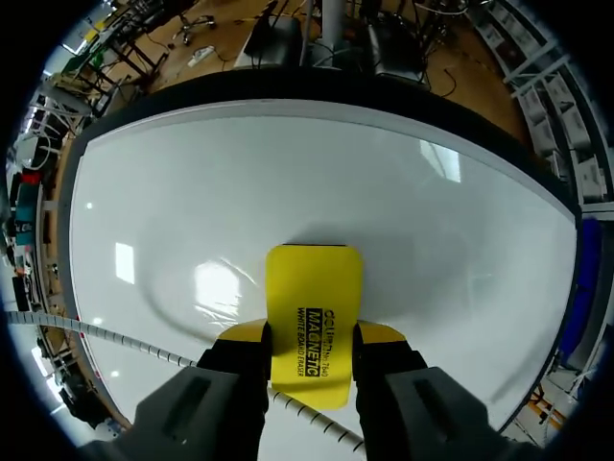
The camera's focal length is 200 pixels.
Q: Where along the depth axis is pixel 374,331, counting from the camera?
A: 8.4 centimetres
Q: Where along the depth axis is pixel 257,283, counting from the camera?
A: 12.8 centimetres
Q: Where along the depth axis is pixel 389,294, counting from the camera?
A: 12.5 centimetres
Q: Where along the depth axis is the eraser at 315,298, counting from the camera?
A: 9.0 centimetres
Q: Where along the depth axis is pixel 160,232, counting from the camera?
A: 13.0 centimetres
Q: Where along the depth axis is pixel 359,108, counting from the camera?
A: 12.4 centimetres
